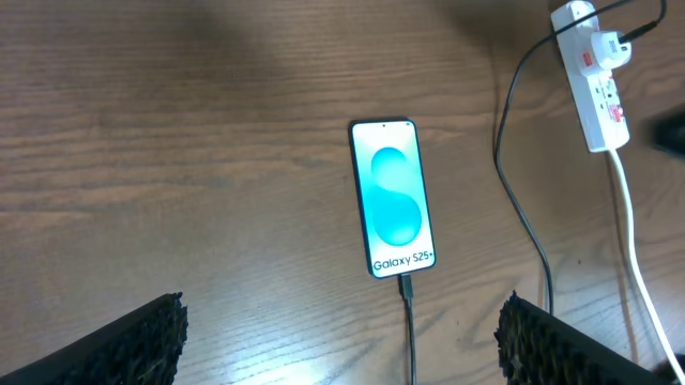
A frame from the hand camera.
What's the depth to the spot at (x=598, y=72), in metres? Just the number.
0.448
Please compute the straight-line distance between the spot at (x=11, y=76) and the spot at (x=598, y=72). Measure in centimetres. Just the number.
61.7
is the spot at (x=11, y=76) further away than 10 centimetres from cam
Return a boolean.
true
